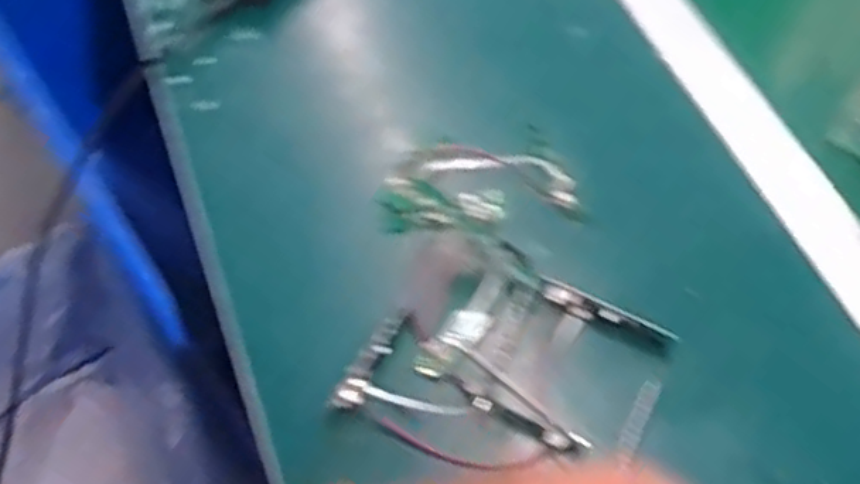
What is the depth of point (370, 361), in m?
0.51
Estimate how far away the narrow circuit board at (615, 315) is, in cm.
52.9
